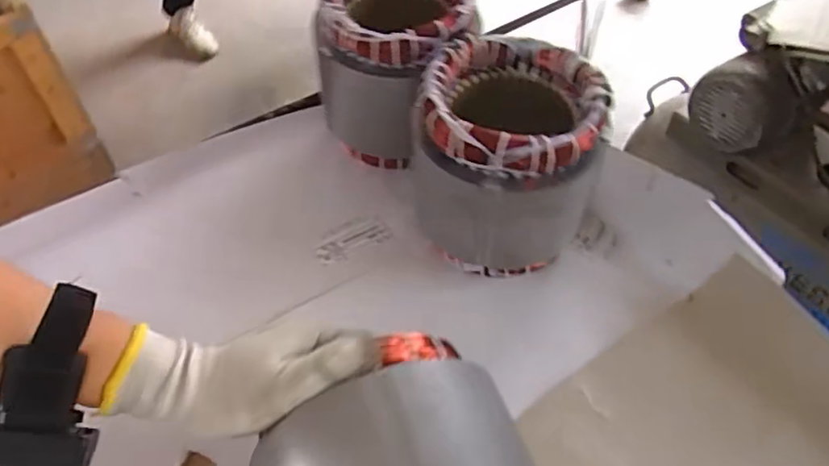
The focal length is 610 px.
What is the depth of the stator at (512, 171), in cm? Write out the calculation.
Opposite edges: (511, 37), (511, 276)
Real size ~ 20.8 cm
Apparent size = 276 - 37 = 239 px
Depth = focal length * real size / apparent size = 610 * 20.8 / 239 = 53.1 cm
